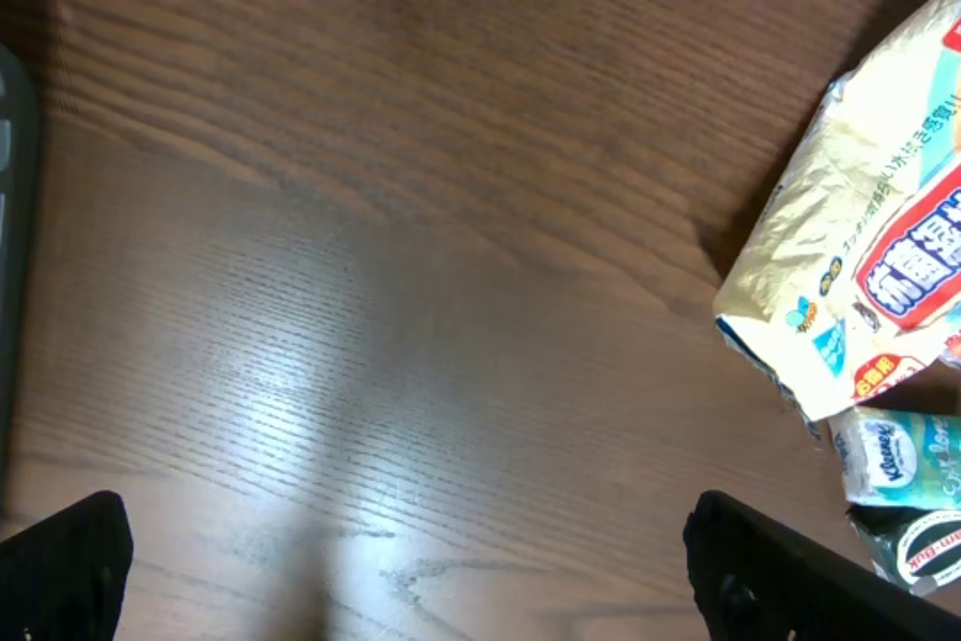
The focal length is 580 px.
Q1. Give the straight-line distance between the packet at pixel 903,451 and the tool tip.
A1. Something like 35.5 cm.

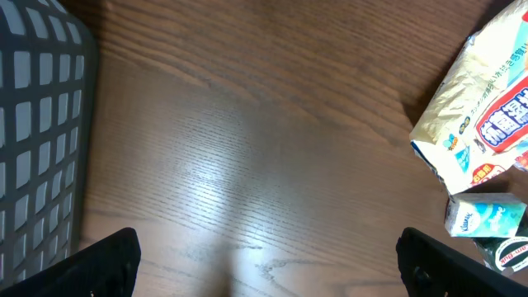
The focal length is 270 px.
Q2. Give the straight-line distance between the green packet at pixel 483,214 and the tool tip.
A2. Something like 35.4 cm.

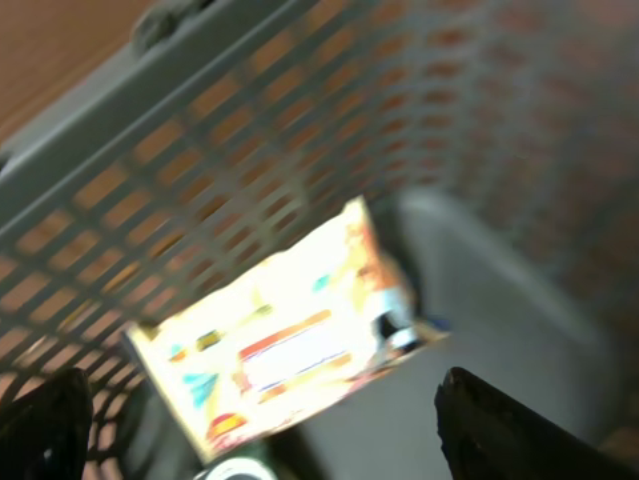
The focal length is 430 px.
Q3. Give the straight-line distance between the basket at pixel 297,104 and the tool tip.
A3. Something like 18.7 cm.

